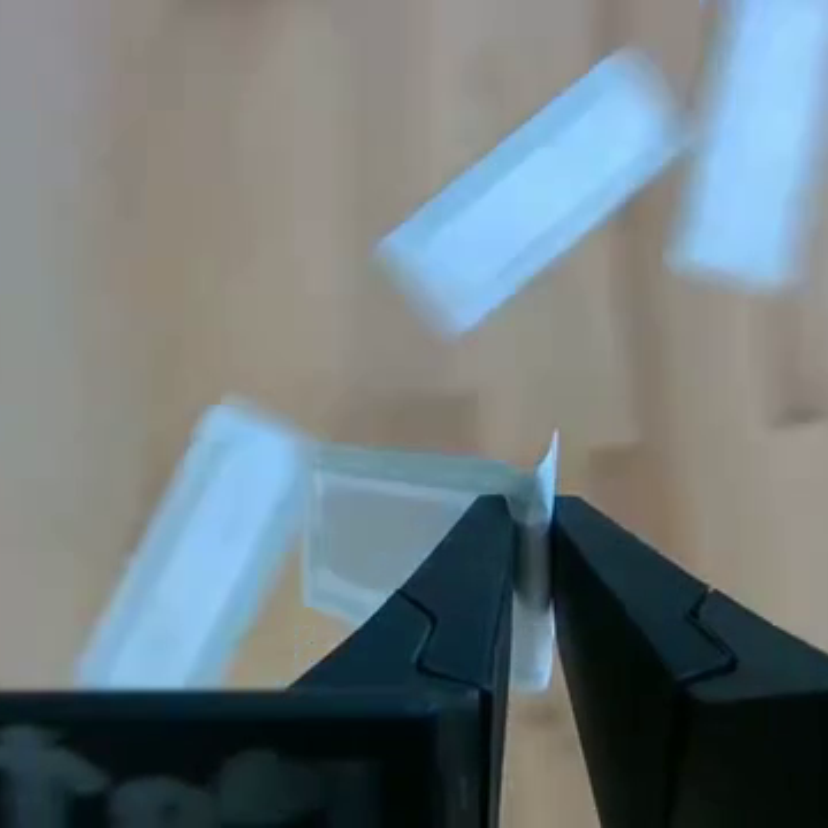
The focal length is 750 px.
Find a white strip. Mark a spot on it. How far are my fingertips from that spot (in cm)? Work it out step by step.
Where the fingertips would meet: pixel (547, 536), depth ≈ 10.9 cm
White strip: pixel (566, 169), depth ≈ 20.9 cm
Forward = object depth − fingertip depth = 20.9 − 10.9 = 10.0 cm
Right of the fingertips ≈ 1.5 cm
Down from the fingertips ≈ -8.6 cm
Total distance = √(forward² + right² + down²) = √(10.0² + 1.5² + (-8.6)²) = 13.3 cm
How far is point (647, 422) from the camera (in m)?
0.212
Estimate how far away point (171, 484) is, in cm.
19.6
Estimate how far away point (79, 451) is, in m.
0.193
